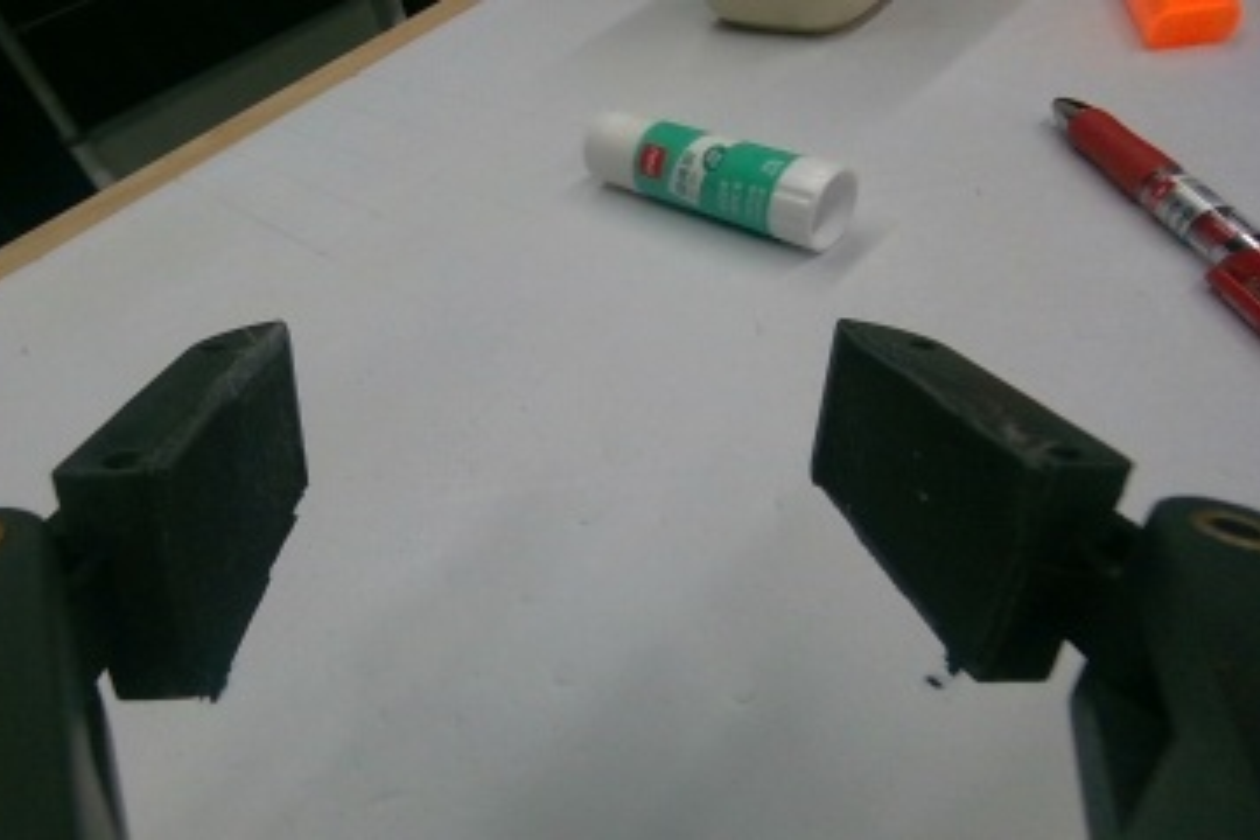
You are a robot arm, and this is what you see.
Where along the depth axis is the pen near (1188, 208), counting from the camera? -> Roughly 198 millimetres from the viewpoint.
Judging by the image, how wide do you think the glue stick near (771, 190) is? -> My estimate is 24 millimetres.
Camera-to-glue stick near (771, 190) range? -> Roughly 228 millimetres from the viewpoint.
